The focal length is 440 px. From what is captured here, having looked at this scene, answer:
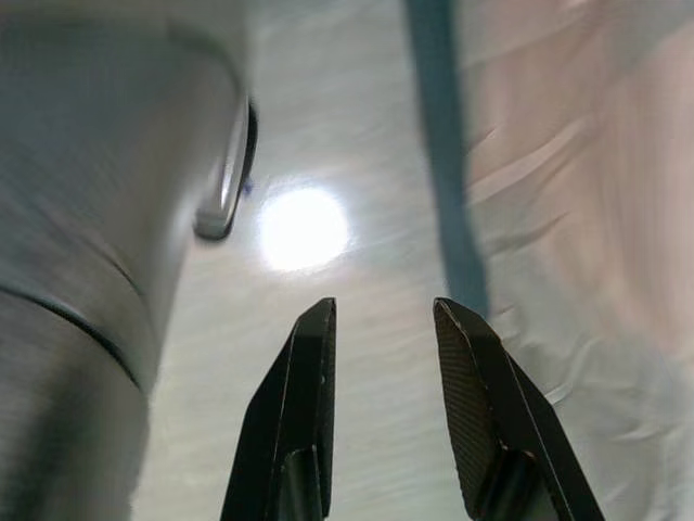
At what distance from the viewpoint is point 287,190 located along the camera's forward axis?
0.605 m

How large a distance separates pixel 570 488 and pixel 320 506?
3.9cm

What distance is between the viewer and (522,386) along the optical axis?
7.7 centimetres

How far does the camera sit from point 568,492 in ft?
0.205

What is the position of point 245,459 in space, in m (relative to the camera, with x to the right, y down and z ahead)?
(-0.015, 0.031, 0.066)

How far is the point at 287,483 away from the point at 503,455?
33mm

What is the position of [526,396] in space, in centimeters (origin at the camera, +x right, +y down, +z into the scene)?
(3.1, 2.4, 7.5)

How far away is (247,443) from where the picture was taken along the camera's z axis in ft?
0.224

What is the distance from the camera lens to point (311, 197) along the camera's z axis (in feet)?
2.002

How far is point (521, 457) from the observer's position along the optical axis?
67 mm

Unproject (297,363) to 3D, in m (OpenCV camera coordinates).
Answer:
(-0.009, 0.020, 0.081)

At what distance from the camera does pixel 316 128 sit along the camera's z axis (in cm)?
58.8

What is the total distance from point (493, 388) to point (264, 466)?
4.0 centimetres

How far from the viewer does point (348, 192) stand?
2.008 feet

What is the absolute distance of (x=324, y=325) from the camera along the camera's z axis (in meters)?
0.091
